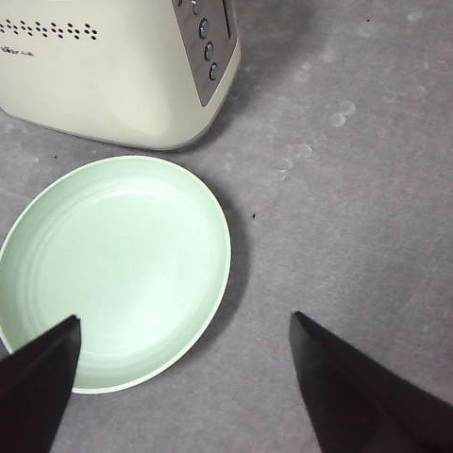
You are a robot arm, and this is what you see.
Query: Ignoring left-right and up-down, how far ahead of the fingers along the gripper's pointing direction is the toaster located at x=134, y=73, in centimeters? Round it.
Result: About 22 cm
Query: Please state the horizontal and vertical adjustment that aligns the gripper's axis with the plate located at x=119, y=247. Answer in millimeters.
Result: Left 57 mm and down 79 mm
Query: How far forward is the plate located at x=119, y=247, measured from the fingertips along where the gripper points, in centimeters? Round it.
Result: About 23 cm
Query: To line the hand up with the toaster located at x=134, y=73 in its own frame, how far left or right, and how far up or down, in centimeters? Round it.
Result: Left 4 cm and up 6 cm
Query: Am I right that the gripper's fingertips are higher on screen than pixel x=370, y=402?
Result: Yes
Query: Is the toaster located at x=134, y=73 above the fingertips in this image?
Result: Yes
